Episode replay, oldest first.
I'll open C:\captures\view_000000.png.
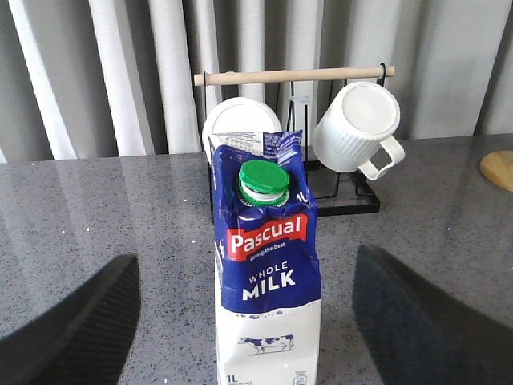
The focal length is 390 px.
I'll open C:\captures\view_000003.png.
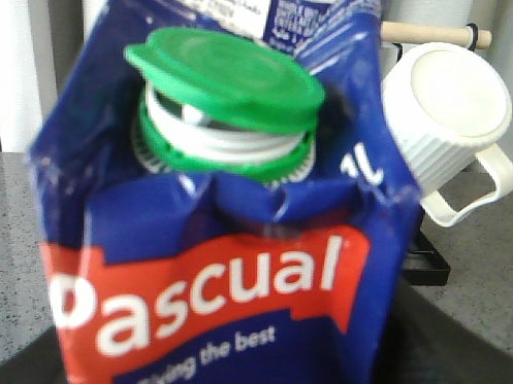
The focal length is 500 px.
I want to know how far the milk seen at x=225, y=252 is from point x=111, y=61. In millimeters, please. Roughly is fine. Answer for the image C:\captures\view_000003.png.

34 millimeters

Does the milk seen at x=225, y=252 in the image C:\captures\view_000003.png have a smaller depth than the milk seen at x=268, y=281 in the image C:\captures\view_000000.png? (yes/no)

Yes

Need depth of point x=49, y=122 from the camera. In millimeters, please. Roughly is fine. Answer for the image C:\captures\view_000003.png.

64 millimeters

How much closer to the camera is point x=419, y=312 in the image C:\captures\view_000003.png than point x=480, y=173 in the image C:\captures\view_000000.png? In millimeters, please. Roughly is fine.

523 millimeters

